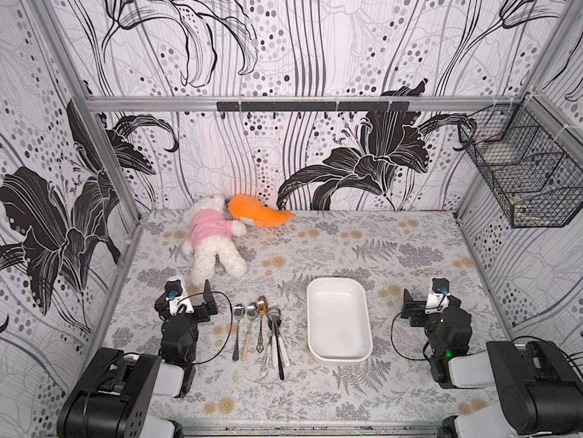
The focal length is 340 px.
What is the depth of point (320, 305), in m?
1.002
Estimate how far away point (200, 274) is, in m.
1.020
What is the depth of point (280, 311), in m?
0.985
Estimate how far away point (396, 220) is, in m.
1.217
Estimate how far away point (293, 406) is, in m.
0.829
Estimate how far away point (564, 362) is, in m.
0.492
